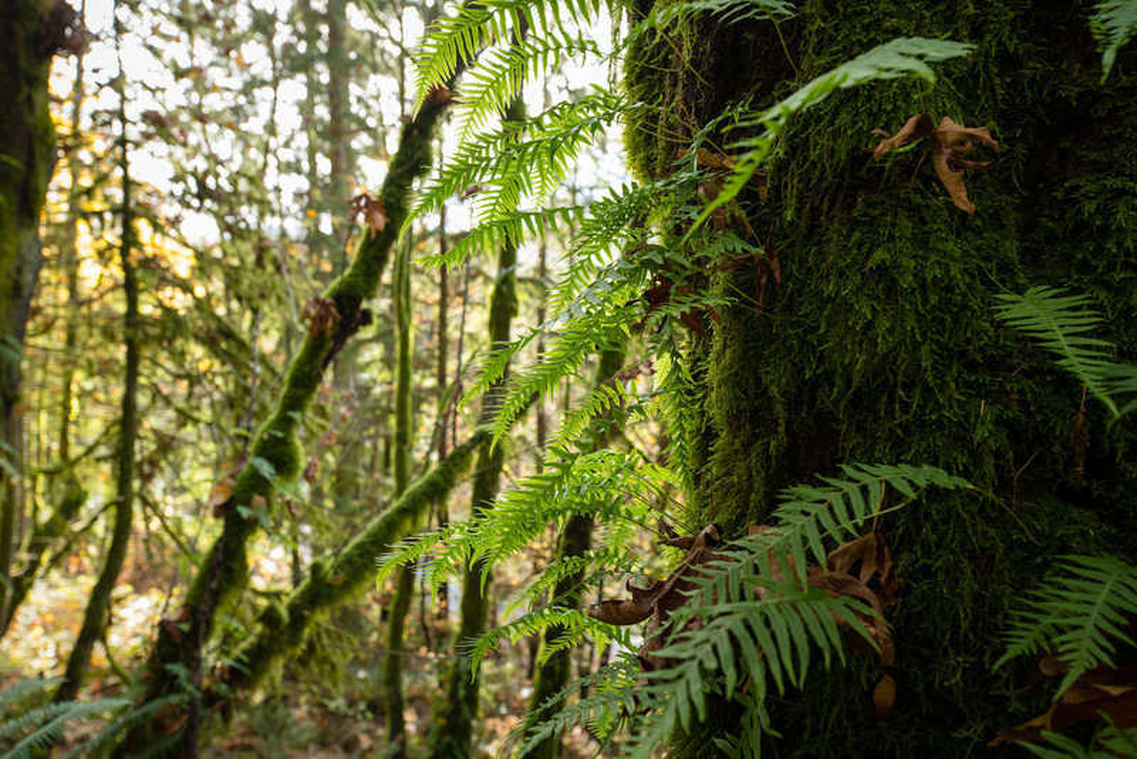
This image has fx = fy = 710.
Can you estimate how far the fern leaf at [820, 88] is from the mossy branch at [284, 424]? Answer in cm. Round it. Number only.
220

What's the minimum gripper opening that fits around the mossy log at [341, 572]? Answer in cm. Round it. Number only.
16

Depth reading at the mossy log at [341, 572]? Answer in cm. Round it. Number only.
246

